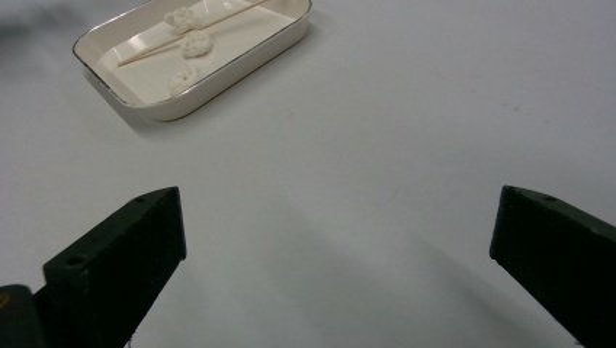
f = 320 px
[request] I want to know how far the tray at <218, 89> is from point <587, 160>. I need it in m. Just the number.
[reply] 0.193
[request] Quick one: depth of point <487, 80>? I need it in m. Just the number.
[reply] 0.175
[request] Point <593, 137> — depth? I need it in m. Just the number.
[reply] 0.141
[request] Between point <359, 122> and point <423, 238>, how far is it? I need it in m. Just the number.
[reply] 0.072
[request] What distance separates the tray at <218, 89> from the camera? I need it in m. Just the number.
[reply] 0.199
